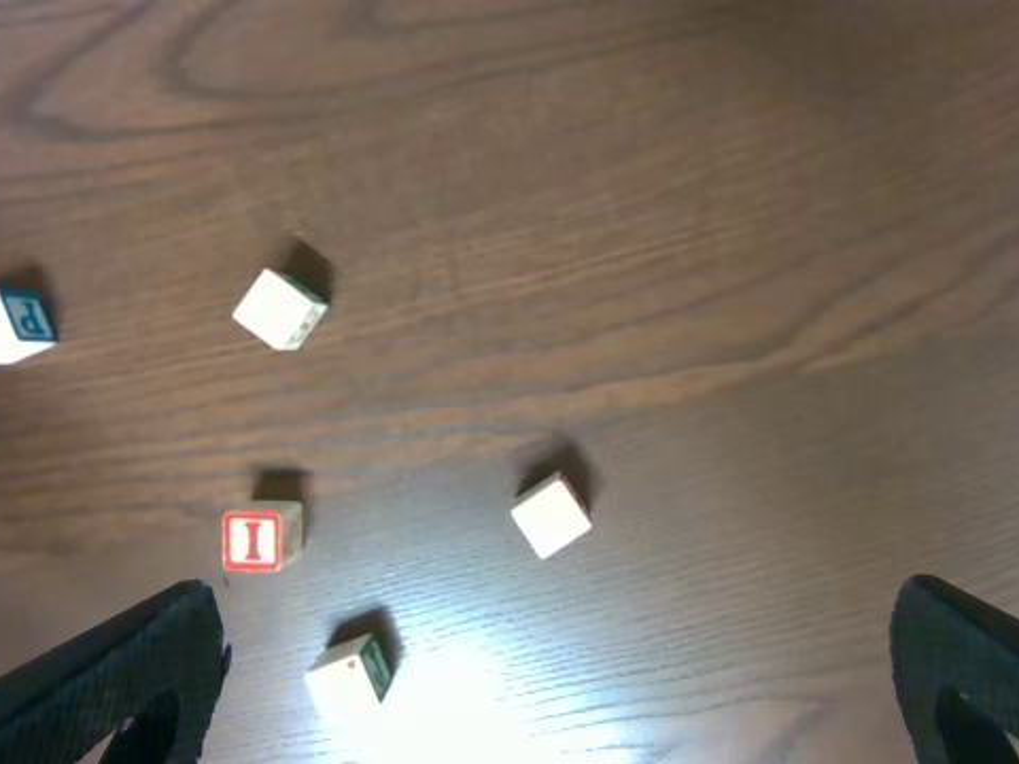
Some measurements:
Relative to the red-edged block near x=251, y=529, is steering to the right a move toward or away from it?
away from

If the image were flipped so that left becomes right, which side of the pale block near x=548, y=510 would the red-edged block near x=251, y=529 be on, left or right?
right

